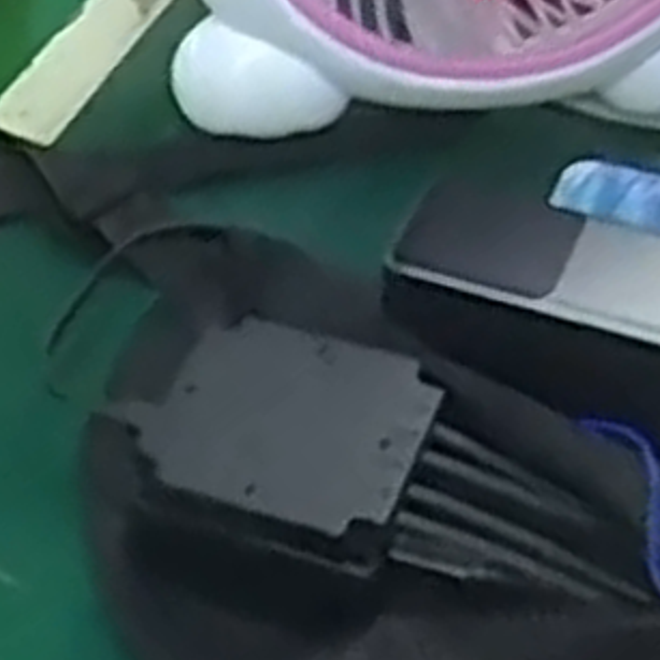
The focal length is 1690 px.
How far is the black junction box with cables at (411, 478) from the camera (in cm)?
50.6
